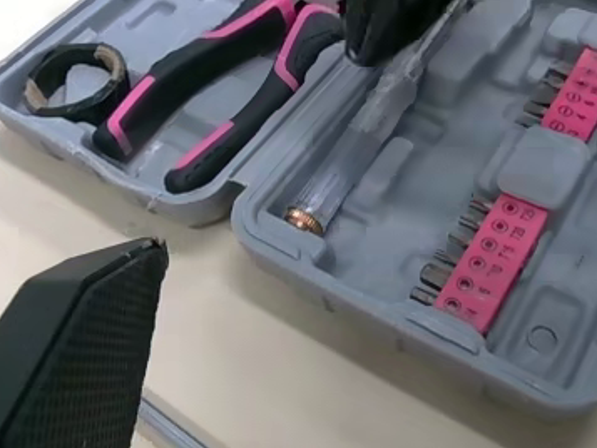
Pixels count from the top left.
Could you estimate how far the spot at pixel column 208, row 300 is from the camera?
Approximately 21.5 cm
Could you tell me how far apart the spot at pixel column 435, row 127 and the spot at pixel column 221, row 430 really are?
Approximately 12.2 cm
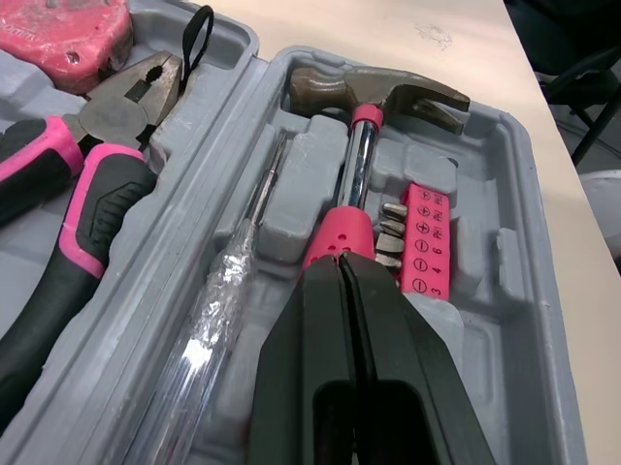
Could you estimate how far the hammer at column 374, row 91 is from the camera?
Approximately 15.7 cm
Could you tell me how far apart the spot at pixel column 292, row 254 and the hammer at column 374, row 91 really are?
Approximately 8.1 cm
